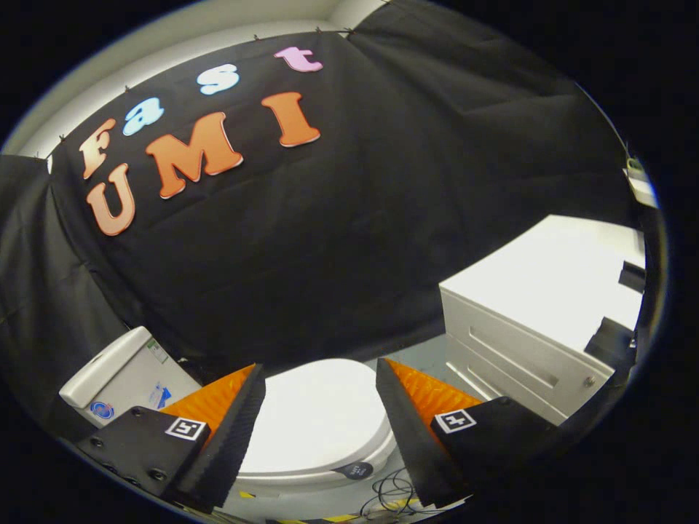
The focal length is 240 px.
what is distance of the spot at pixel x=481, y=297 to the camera around 34.5 centimetres
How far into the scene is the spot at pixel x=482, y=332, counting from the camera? around 34.4 centimetres
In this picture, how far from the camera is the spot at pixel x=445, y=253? around 108.4 centimetres
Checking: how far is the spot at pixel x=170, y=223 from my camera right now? around 79.5 centimetres
